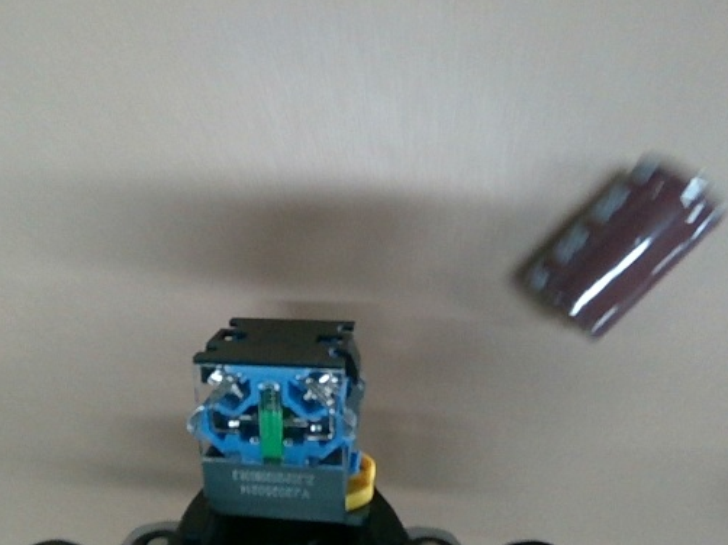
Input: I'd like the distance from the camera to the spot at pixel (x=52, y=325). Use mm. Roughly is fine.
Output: 189
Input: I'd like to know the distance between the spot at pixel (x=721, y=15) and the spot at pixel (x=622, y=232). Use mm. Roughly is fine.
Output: 77
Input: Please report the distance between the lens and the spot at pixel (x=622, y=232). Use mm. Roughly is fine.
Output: 163
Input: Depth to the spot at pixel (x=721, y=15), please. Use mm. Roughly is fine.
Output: 178
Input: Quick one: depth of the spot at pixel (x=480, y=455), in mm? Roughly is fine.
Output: 201
